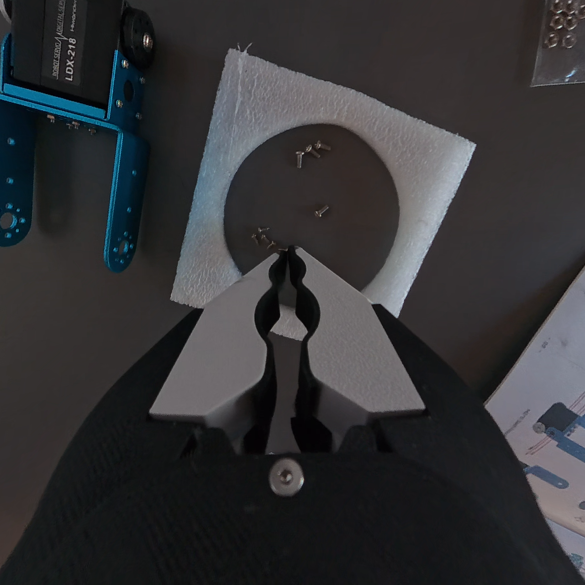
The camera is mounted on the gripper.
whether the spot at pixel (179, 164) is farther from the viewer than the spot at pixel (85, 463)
yep
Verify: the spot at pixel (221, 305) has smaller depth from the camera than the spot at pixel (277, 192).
yep
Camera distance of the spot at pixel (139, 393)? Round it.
7 centimeters or so.
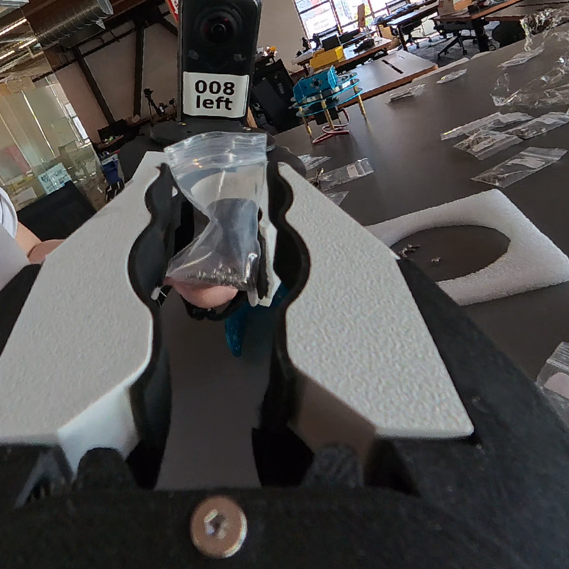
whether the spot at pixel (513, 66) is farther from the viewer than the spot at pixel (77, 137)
nope
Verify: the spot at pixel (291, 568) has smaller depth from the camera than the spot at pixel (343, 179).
yep
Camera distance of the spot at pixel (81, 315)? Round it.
8 centimeters or so.
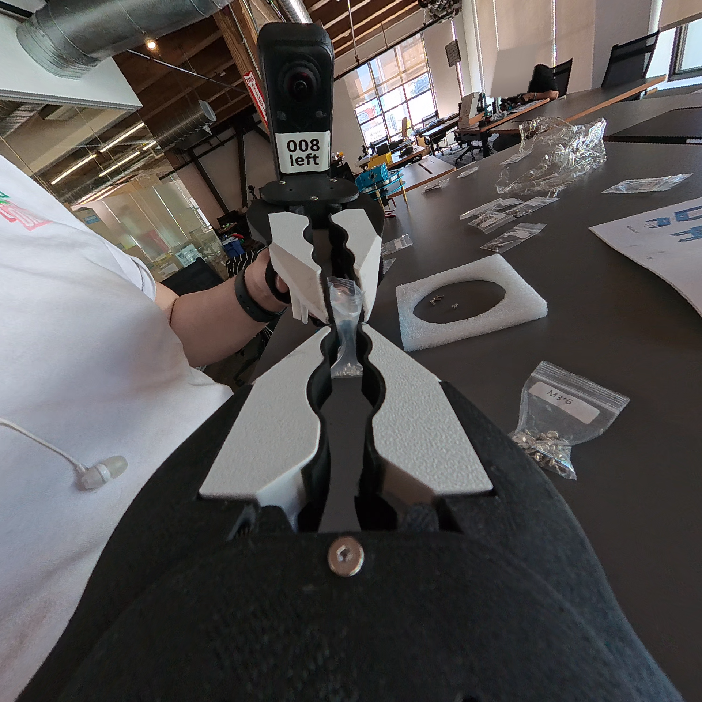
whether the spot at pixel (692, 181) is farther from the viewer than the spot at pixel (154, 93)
nope
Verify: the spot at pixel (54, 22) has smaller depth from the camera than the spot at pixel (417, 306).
nope
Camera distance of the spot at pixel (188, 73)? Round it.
404 centimeters or so.
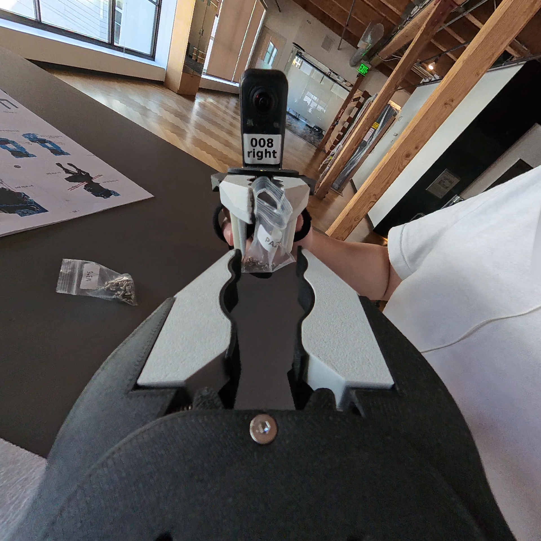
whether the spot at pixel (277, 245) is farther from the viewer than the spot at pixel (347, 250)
nope
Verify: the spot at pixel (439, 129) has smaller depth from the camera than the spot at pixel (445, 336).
nope
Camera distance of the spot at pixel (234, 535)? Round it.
4 centimeters or so.
